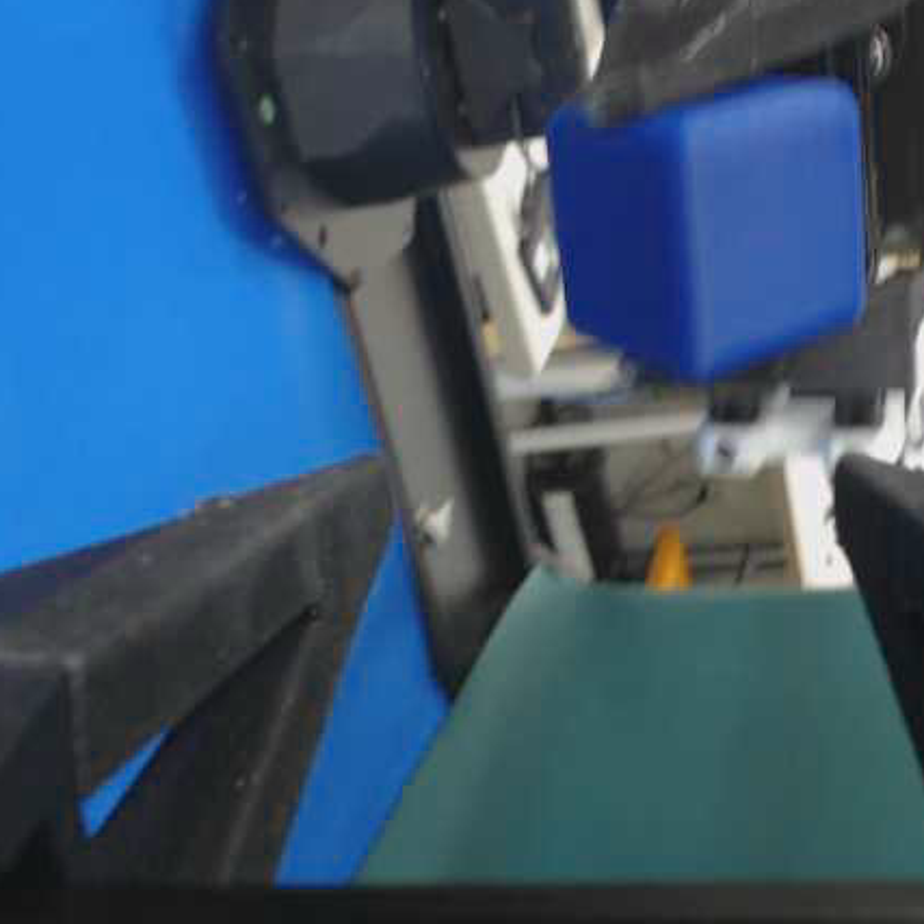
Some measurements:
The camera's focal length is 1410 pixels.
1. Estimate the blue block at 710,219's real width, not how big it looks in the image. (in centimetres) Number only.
5.1
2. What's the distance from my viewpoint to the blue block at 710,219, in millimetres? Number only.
217
